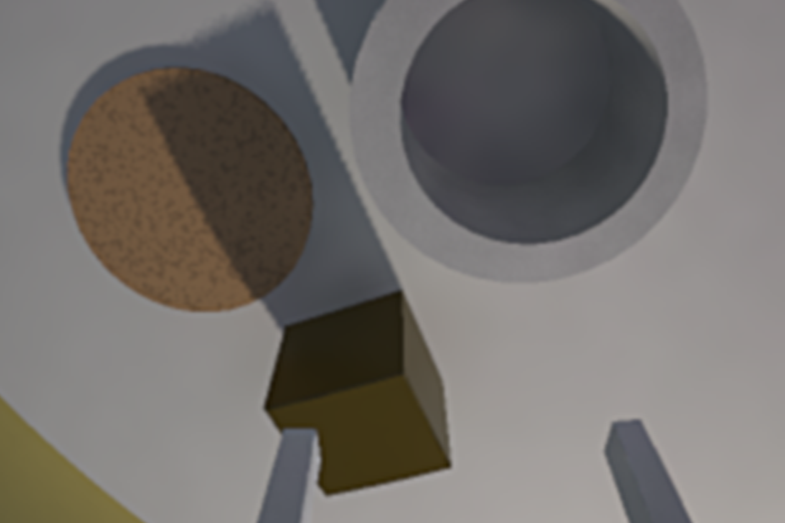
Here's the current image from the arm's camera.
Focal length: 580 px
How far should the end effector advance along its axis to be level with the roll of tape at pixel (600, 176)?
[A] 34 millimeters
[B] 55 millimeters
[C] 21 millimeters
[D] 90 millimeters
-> D
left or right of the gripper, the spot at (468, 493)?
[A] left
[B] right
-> B
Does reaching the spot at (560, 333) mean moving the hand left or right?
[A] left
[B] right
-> B
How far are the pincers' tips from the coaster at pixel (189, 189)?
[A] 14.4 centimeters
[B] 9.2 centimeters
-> A
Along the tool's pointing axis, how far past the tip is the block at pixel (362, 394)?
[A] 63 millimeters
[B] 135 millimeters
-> A
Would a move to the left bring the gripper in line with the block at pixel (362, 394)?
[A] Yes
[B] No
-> A
